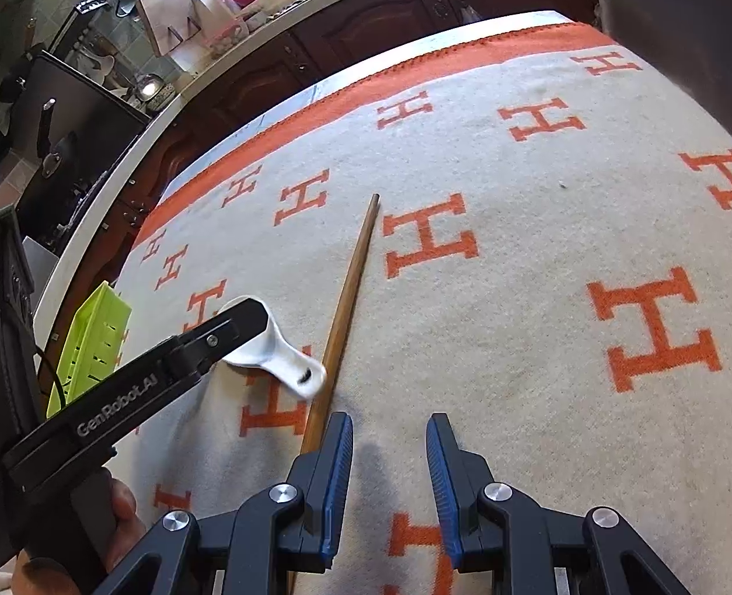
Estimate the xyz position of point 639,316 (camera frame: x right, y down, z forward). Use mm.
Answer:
(102, 4, 105)

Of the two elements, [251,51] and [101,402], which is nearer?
[101,402]

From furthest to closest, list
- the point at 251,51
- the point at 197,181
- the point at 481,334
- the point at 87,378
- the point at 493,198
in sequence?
the point at 251,51
the point at 197,181
the point at 87,378
the point at 493,198
the point at 481,334

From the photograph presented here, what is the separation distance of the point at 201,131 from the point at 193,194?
612mm

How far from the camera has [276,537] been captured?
62mm

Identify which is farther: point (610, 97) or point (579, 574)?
point (610, 97)

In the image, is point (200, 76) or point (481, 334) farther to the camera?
point (200, 76)

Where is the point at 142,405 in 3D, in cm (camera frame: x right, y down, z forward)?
(-7.7, 3.4, 10.0)

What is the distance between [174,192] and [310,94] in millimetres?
252

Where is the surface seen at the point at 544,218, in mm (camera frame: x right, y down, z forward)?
(82, -39, 148)

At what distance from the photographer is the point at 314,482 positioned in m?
0.081

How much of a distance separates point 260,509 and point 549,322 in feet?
0.383

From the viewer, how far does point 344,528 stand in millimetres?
119

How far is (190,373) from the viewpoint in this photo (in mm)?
118

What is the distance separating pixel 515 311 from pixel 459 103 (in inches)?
7.20

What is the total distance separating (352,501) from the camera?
0.124m

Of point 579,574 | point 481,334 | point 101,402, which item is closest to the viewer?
point 579,574

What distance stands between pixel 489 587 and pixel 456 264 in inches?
5.26

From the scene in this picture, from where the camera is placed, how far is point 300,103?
413mm

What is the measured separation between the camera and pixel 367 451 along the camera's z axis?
0.436 ft

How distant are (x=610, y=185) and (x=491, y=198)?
0.063 m

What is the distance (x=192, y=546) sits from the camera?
0.187 ft

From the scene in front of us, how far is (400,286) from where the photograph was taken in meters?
0.168
